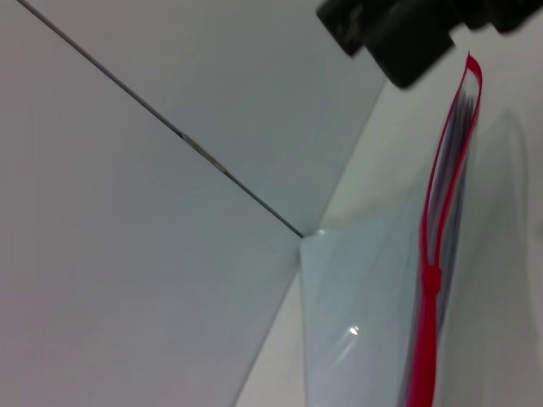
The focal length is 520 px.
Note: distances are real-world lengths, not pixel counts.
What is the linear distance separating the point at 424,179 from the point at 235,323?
0.629ft

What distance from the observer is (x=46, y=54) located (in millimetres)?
311

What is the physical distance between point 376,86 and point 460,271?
0.225 metres

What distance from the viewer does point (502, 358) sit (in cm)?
31.1

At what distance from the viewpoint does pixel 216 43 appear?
0.387m

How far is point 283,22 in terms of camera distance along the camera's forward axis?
1.405ft

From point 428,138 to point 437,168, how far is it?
0.042 metres

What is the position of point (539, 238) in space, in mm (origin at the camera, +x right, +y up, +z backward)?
(169, -22, -337)

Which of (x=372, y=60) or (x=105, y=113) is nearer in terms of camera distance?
(x=105, y=113)

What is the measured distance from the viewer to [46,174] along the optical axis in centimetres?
31.7

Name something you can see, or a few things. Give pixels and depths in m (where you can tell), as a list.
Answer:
- bag (356, 333): 0.386 m
- zipper (434, 281)

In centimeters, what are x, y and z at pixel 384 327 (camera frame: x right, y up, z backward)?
(8.0, -8.8, -37.4)

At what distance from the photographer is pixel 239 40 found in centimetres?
40.1

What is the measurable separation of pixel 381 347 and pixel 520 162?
0.164 meters

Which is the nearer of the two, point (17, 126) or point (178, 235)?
point (17, 126)

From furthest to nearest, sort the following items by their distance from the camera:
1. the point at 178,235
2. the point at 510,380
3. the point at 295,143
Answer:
the point at 295,143
the point at 178,235
the point at 510,380

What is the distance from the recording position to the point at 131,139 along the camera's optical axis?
13.78 inches

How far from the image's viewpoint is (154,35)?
354mm
